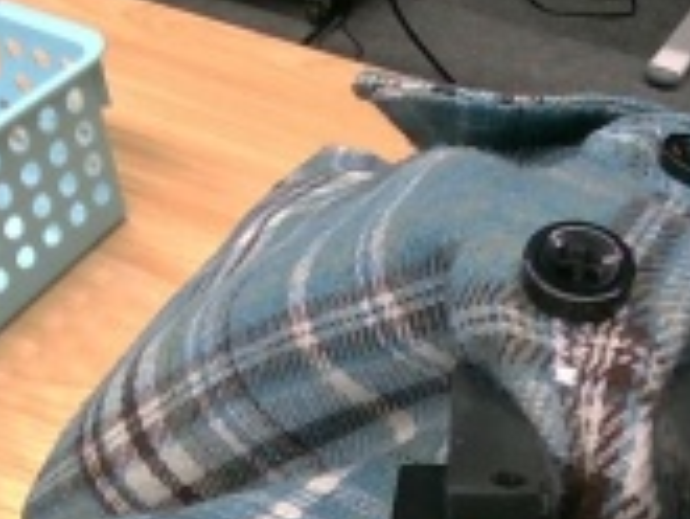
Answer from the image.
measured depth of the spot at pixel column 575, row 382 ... 0.089m
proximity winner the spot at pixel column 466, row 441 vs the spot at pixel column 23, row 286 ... the spot at pixel column 466, row 441
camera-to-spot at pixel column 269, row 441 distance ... 0.129m
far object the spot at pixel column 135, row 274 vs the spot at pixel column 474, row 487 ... the spot at pixel column 135, row 274
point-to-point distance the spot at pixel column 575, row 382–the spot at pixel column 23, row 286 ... 0.334m
